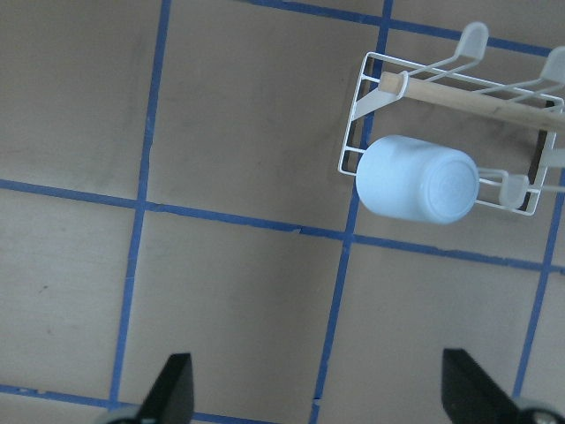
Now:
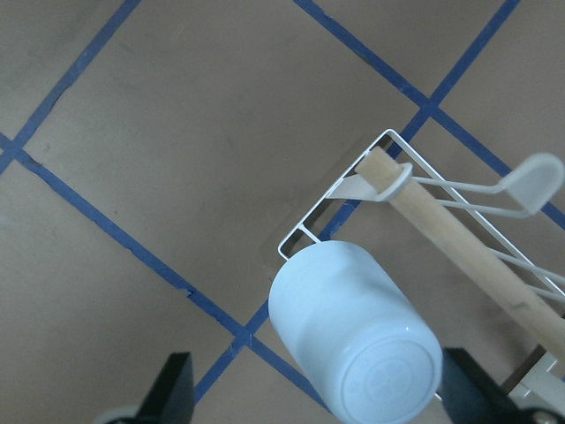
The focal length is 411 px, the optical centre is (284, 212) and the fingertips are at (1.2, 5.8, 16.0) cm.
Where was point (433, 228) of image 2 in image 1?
[434, 96]
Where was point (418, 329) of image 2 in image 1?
[453, 153]
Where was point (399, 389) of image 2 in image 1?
[459, 190]
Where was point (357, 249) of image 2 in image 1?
[393, 136]
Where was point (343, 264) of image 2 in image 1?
[393, 147]
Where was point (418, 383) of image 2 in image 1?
[468, 181]
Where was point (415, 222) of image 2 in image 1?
[423, 98]
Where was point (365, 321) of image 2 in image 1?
[423, 166]
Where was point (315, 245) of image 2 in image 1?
[365, 151]
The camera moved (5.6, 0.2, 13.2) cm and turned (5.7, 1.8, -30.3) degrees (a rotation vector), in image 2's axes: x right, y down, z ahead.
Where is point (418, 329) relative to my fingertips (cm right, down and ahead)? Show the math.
Match in image 1: (453, 153)
Lens distortion: small
With the camera's turn undone = (453, 153) rotated by (-5.7, -1.8, 30.3) degrees = (435, 282)
Parallax in y = 282 - 329 = -47 px
Pixels from centre = 282 - 212 = 70 px
Depth = (focal length · move down - pixels from centre · move ahead) / parallax = (411 · 0.2 - 70 · 13.2) / (-47) = (82.2 - 924) / (-47) = -841.8 / (-47) = 17.9 cm
Right of the camera = (x - centre x) · depth / focal length = (418 - 284) · 17.9 / 411 = 5.8 cm
Down from the camera = (y - centre y) · depth / focal length = (329 - 212) · 17.9 / 411 = 5.1 cm
Offset = (right, down, depth) - fingertips = (5.8, 5.1, 17.9) - (1.2, 5.8, 16.0) = (4.6, -0.7, 1.9) cm
Between the fingers? no
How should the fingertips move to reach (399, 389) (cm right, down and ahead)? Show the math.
Match in image 1: (459, 190)
Lens distortion: small
With the camera's turn undone = (459, 190) rotated by (-5.7, -1.8, 30.3) degrees = (423, 317)
Parallax in y = 317 - 389 = -72 px
Pixels from centre = 317 - 212 = 105 px
Depth = (focal length · move down - pixels from centre · move ahead) / parallax = (411 · 0.2 - 105 · 13.2) / (-72) = (82.2 - 1386) / (-72) = -1303.8 / (-72) = 18.1 cm
Right of the camera = (x - centre x) · depth / focal length = (399 - 284) · 18.1 / 411 = 5.1 cm
Down from the camera = (y - centre y) · depth / focal length = (389 - 212) · 18.1 / 411 = 7.8 cm
Offset = (right, down, depth) - fingertips = (5.1, 7.8, 18.1) - (1.2, 5.8, 16.0) = (3.9, 2.0, 2.1) cm
Between the fingers? no
